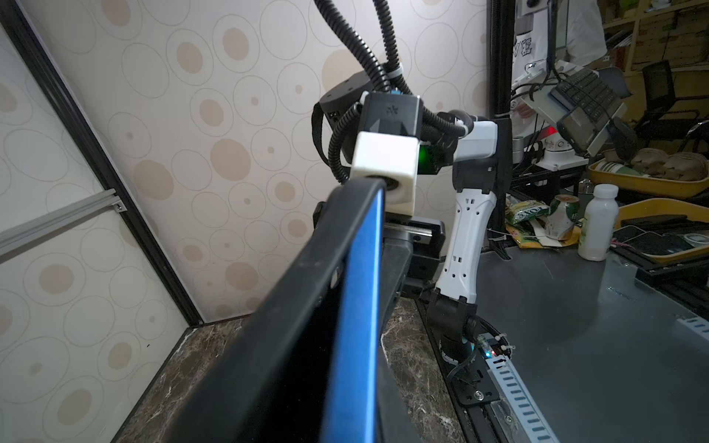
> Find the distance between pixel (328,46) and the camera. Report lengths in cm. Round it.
57 centimeters
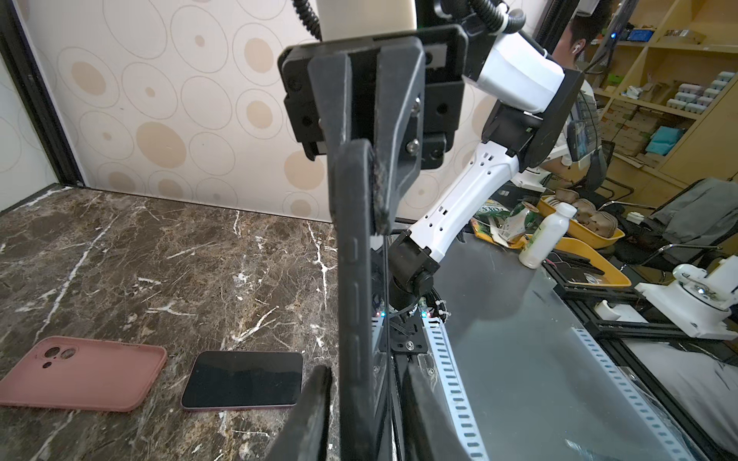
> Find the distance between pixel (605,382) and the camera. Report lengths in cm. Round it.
49 centimeters
